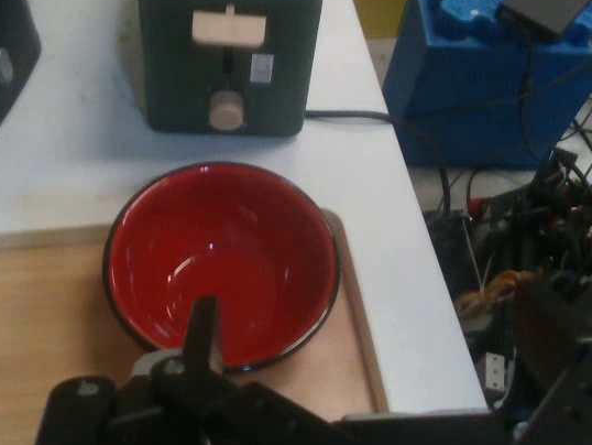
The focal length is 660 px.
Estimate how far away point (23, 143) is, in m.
0.560
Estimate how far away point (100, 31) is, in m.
0.645
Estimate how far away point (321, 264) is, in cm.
44.7
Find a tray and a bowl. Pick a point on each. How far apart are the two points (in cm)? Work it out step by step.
Tray: pixel (23, 321), depth ~ 46.5 cm
Bowl: pixel (229, 232), depth ~ 49.0 cm
Difference in the image plane ~ 15.4 cm
Depth difference = 49.0 - 46.5 = 2.5 cm
Distance = sqrt(difference in the image plane**2 + depth difference**2) = sqrt(15.4**2 + 2.5**2) = 15.6 cm
